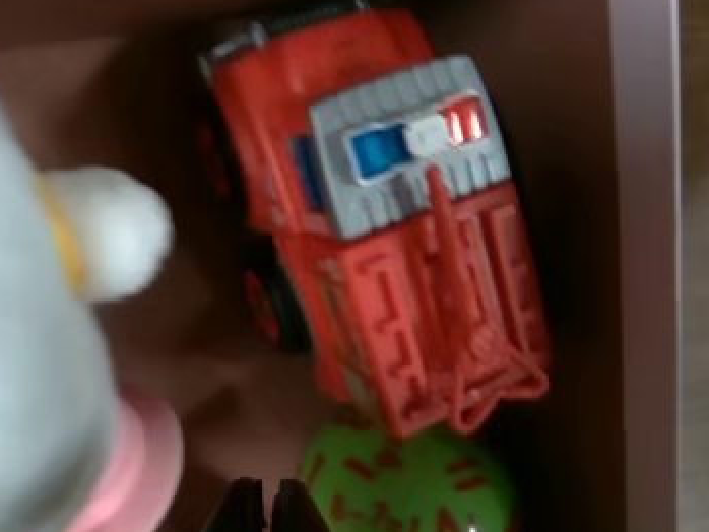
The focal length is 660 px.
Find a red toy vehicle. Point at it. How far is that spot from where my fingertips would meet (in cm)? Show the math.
Where the fingertips would meet: at (267, 510), depth ≈ 9.5 cm
Red toy vehicle: at (356, 143), depth ≈ 12.9 cm
Ahead = object depth - fingertip depth = 12.9 - 9.5 = 3.4 cm
Right of the fingertips ≈ 1.7 cm
Down from the fingertips ≈ -6.0 cm
Distance = √(ahead² + right² + down²) = √(3.4² + 1.7² + (-6.0)²) = 7.1 cm
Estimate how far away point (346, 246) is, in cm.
13.4
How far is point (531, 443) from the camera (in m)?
0.18
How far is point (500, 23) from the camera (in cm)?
15.2
